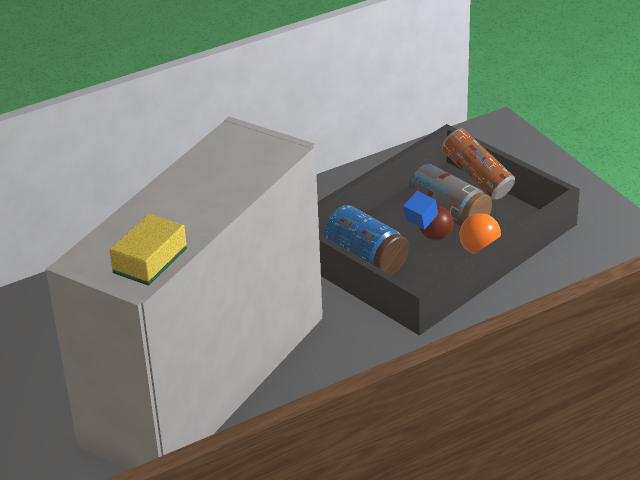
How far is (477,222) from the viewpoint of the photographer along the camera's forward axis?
2.531m

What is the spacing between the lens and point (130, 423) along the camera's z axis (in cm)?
213.5

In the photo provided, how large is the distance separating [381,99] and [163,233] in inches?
40.48

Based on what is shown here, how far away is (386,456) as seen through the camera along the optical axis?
157.8 cm

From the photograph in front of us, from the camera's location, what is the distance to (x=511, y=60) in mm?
4481

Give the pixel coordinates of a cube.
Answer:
(420, 210)

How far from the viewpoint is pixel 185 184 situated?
219.2cm

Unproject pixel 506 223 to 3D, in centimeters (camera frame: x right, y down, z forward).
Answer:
(32.1, -2.8, 263.8)

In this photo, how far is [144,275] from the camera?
78.74 inches

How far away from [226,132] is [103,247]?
0.317 m

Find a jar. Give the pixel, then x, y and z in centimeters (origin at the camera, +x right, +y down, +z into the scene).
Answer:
(367, 238), at (7.8, -0.2, 250.1)

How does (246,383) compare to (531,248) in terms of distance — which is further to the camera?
(531,248)

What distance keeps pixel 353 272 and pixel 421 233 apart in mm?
205

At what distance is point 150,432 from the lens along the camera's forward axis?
212.0 cm

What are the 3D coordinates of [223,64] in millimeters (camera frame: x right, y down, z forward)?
(-172, -313, 2733)

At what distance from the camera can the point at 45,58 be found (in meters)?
4.583

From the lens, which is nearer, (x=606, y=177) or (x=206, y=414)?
(x=206, y=414)

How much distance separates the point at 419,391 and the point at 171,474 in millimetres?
277

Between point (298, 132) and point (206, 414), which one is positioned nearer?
point (206, 414)
